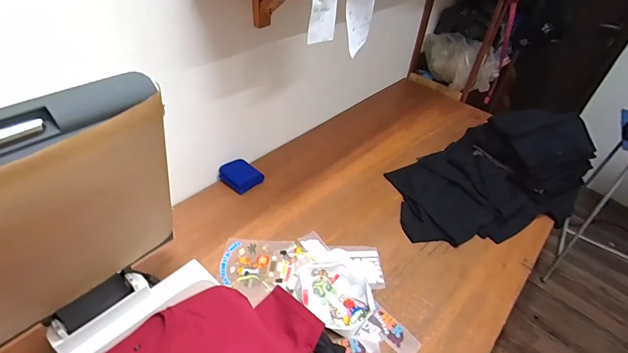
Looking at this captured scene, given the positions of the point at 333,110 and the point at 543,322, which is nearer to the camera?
the point at 333,110

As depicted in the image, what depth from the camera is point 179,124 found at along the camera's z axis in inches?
41.04

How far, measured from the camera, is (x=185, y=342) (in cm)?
68.4

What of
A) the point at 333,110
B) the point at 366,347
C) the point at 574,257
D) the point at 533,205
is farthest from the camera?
the point at 574,257

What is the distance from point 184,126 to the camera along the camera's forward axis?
1055 mm

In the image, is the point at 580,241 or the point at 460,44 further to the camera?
the point at 580,241

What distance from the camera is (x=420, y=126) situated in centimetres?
154.8

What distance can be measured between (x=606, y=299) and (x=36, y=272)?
8.558ft

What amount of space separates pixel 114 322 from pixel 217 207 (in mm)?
436

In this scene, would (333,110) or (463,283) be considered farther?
(333,110)

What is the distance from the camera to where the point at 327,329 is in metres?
0.81

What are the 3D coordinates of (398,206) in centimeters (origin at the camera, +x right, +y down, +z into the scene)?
(27.9, 9.9, 116.2)

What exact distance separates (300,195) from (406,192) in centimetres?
36.4

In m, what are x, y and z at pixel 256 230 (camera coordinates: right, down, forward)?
(-0.172, 0.161, 1.056)

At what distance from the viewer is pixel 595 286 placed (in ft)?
6.65

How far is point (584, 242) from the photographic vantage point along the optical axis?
2141 mm

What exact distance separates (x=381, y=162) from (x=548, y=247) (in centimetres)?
150.1

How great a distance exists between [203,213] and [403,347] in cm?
67.0

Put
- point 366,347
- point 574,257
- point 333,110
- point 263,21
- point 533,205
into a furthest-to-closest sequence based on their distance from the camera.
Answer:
point 574,257, point 333,110, point 533,205, point 263,21, point 366,347

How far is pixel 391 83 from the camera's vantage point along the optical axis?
1.79m

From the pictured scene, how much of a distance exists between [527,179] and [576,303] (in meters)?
1.23

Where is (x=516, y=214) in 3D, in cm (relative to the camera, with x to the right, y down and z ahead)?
(74.1, 13.8, 129.2)

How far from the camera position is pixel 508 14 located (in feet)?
4.98
